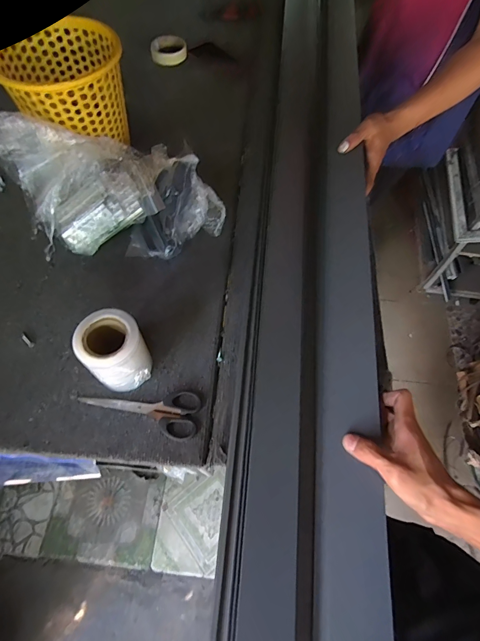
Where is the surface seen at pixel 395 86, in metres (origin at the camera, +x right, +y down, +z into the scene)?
(0.370, -0.554, 0.853)

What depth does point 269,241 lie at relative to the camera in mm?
548

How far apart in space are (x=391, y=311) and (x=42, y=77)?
158.6 cm

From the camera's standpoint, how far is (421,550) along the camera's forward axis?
42.0 cm

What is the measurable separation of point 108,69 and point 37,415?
0.533 meters

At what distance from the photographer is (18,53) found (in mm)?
600

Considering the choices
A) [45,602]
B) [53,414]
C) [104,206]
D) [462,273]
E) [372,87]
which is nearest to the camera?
[53,414]

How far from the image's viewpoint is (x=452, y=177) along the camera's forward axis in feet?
4.686

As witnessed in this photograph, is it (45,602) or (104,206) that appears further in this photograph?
(45,602)

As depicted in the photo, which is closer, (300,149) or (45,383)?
(45,383)

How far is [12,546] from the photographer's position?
1303 mm

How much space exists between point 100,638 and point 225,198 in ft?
4.662

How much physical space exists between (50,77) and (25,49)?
0.052 meters

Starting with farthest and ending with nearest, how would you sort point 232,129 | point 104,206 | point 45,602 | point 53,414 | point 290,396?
point 45,602, point 232,129, point 104,206, point 53,414, point 290,396

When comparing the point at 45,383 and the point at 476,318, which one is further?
the point at 476,318

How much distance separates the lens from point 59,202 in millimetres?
592

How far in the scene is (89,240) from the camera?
1.949ft

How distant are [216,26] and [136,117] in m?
0.375

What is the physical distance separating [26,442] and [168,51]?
90.2cm

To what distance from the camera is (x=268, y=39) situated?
0.863m

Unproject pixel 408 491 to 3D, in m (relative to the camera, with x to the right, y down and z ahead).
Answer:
(0.163, 0.165, 0.347)

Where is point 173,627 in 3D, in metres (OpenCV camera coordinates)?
(-0.221, 1.010, 1.185)

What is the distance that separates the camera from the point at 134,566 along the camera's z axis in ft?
4.142
